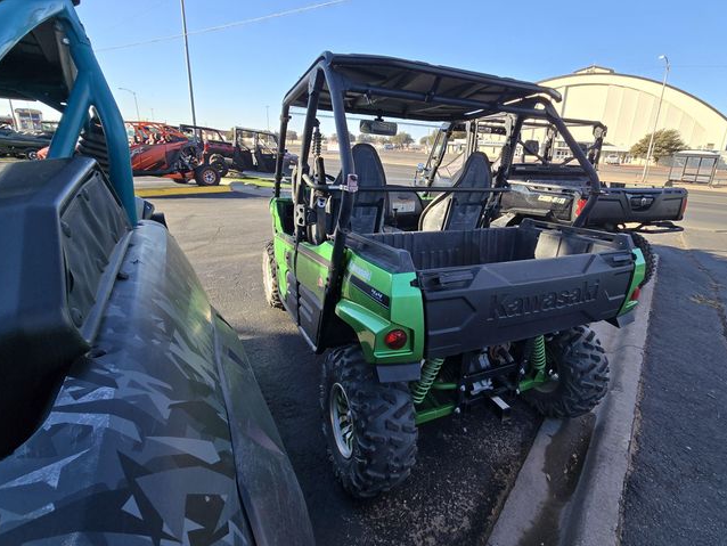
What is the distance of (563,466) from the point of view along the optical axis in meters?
2.58

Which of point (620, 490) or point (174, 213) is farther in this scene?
point (174, 213)

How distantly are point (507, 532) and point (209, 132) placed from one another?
20733 mm

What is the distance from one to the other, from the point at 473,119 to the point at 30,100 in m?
3.41

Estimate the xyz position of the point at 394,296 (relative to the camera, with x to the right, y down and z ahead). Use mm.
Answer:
(152, 108, 1789)

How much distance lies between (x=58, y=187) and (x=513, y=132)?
3.57m

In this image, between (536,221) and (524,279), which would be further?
(536,221)

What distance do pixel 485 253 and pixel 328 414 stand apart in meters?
1.89

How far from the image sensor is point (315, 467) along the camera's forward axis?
2.61 meters

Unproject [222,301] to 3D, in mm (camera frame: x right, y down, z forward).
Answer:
(-1798, 358, 5129)

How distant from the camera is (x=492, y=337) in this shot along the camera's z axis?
2021 millimetres

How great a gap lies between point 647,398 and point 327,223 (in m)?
3.15

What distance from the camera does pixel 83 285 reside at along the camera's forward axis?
3.69ft

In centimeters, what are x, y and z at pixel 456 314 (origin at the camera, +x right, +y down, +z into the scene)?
(47, 20, 189)

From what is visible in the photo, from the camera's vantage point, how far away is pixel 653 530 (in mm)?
2078

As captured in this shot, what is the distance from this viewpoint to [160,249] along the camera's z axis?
204 centimetres

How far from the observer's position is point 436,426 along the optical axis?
297 centimetres

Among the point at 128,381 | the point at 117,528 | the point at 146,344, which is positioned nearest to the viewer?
the point at 117,528

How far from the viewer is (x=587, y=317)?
235cm

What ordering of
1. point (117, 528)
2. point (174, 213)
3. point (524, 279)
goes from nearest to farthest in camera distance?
point (117, 528)
point (524, 279)
point (174, 213)

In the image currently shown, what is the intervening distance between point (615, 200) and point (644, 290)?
5.19 feet

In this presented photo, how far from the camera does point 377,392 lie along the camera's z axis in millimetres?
2160

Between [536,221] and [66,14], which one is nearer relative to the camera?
[66,14]
